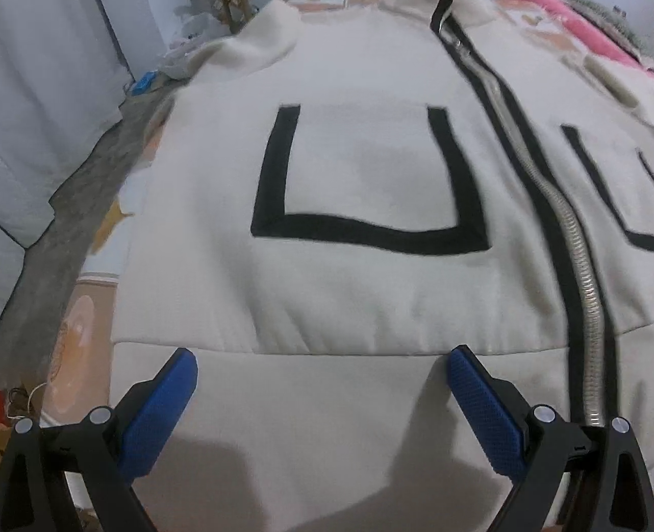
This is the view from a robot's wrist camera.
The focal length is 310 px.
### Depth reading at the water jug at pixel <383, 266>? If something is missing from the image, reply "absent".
absent

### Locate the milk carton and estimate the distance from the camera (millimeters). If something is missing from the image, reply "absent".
absent

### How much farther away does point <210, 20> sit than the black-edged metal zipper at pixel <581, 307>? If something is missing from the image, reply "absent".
1110 mm

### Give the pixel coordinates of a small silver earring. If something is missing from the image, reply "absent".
absent

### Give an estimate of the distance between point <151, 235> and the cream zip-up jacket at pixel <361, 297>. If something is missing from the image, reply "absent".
119 mm

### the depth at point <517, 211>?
149 mm

